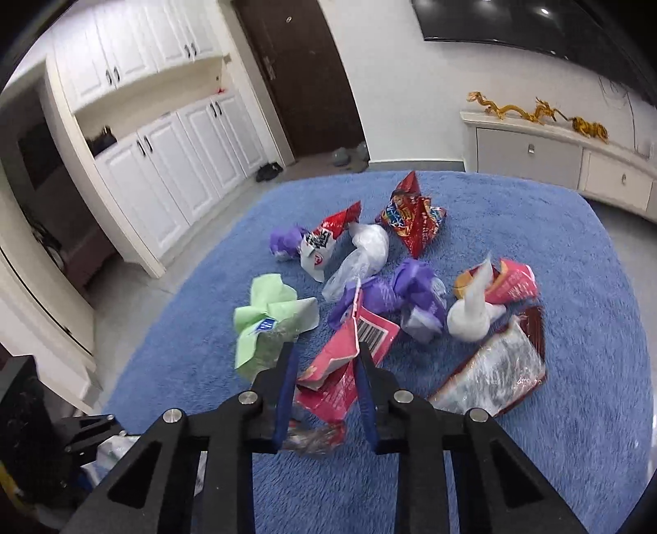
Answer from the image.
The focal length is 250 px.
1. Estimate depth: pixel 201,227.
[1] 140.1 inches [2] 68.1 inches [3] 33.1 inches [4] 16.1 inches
2
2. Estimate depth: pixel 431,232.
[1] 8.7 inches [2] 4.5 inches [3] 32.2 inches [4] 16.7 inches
1
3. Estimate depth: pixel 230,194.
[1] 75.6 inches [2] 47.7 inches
1
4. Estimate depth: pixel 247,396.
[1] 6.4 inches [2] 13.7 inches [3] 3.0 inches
3
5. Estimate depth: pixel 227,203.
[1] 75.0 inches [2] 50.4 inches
1
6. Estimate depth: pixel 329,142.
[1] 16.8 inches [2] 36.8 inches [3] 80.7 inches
3
